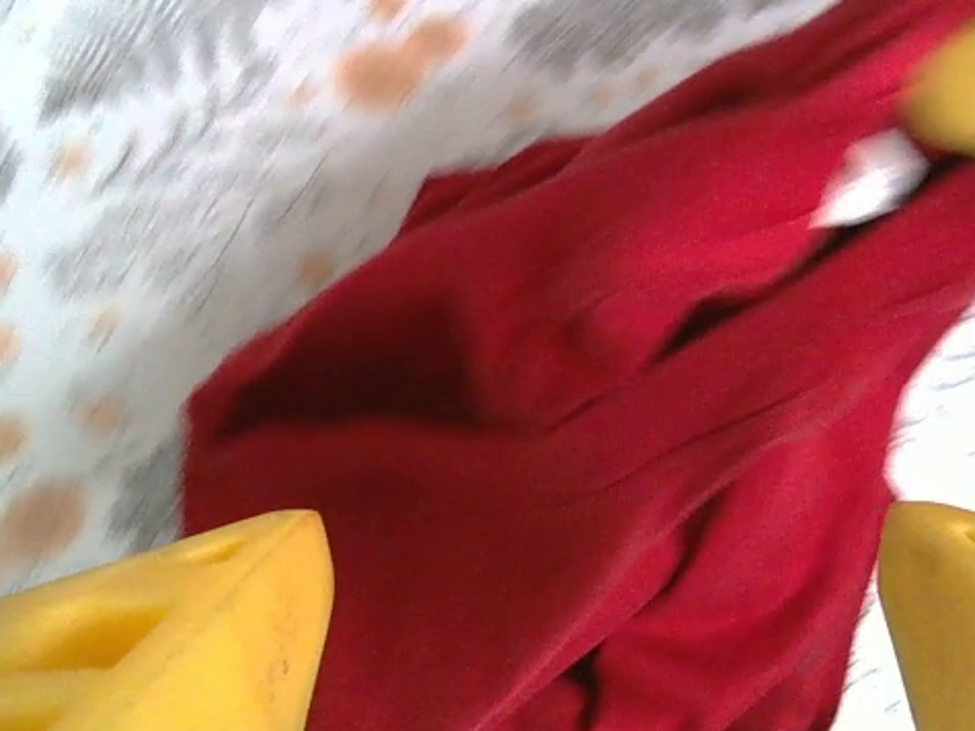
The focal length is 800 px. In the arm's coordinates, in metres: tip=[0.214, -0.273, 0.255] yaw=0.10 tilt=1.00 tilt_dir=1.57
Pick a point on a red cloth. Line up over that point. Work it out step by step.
Red cloth: pixel (583, 424)
Where the gripper would land: (503, 671)
Offset right in the image ≈ 0.005 m
Offset up in the image ≈ 0.035 m
Image right, in the arm's axes = (cos(yaw), sin(yaw)) = (cos(0.10), sin(0.10)) = (0.995, 0.100)
Image up, in the arm's axes = (-sin(yaw), cos(yaw)) = (-0.100, 0.995)
Move = offset right * image right + offset up * image up = 0.005 * (0.995, 0.100) + 0.035 * (-0.100, 0.995) = (0.001, 0.035) m
Goal = tip + move = (0.214, -0.273) + (0.001, 0.035) = (0.215, -0.238) m
Distance to move = sqrt(0.001^2 + 0.035^2) = 0.035 m
Lined up already (within 0.02 m)? 0.035 >= 0.02, so no
